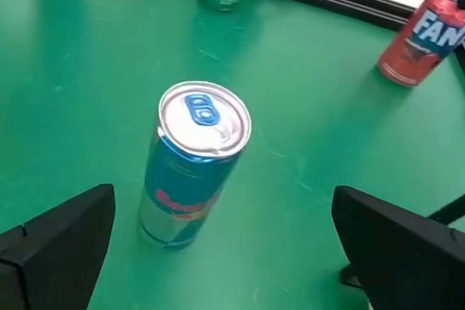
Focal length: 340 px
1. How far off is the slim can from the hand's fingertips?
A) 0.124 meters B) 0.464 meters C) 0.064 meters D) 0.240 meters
C)
